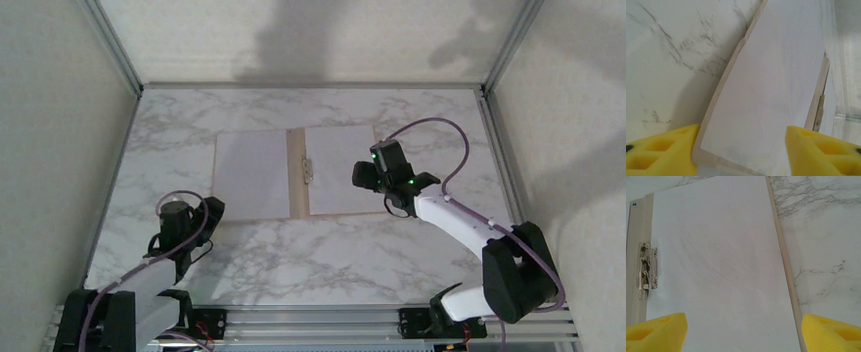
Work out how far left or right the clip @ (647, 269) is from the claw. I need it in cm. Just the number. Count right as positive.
-16.4
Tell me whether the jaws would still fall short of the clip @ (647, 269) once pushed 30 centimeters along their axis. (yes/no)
No.
